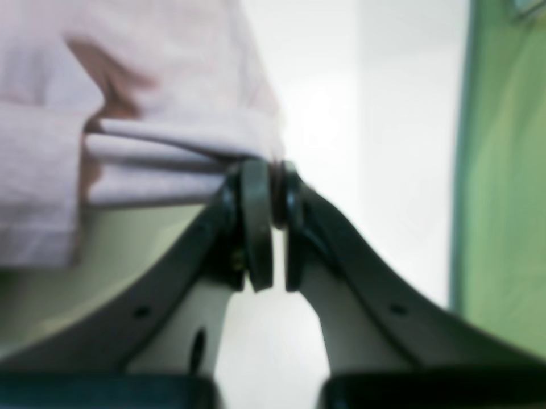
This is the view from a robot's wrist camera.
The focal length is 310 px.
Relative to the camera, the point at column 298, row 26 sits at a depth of 25.6 cm.
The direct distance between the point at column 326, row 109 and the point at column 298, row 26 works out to 7.3 cm.
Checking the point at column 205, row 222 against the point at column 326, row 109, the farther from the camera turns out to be the point at column 326, row 109.
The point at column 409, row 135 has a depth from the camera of 27.2 cm.
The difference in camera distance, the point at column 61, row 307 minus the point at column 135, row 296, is 13.0 cm.
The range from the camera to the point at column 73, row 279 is 19.6 cm.
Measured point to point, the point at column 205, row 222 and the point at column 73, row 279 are 15.7 cm apart.
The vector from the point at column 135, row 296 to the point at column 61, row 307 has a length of 17.3 cm.
